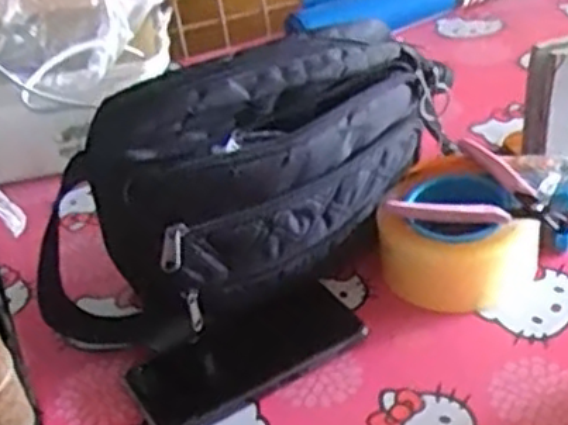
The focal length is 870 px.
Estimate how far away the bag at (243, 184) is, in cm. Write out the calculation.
Opposite edges: (38, 270), (451, 75)
Real size: about 33.4 cm
Apparent size = sqrt((451 - 38)^2 + (270 - 75)^2) = 457 px
Distance = focal length * real size / apparent size = 870 * 33.4 / 457 = 63.6 cm
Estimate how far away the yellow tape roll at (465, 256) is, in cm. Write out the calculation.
Opposite edges: (377, 234), (540, 234)
Real size: about 12.5 cm
Apparent size = 540 - 377 = 163 px
Distance = focal length * real size / apparent size = 870 * 12.5 / 163 = 66.7 cm
